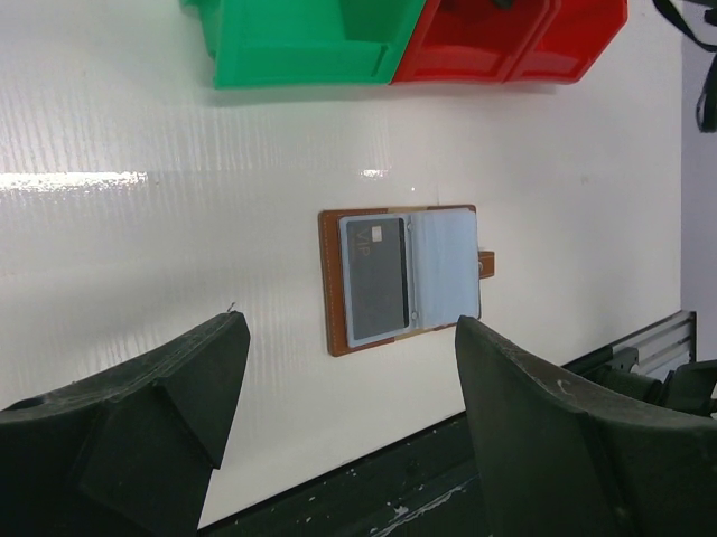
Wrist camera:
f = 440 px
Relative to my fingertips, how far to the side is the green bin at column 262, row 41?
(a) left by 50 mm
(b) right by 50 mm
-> a
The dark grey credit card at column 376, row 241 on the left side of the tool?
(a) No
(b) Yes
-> a
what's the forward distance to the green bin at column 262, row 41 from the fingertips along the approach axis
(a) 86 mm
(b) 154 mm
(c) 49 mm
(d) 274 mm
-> b
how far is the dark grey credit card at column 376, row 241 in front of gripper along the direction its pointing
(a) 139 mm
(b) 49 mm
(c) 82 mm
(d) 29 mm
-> a
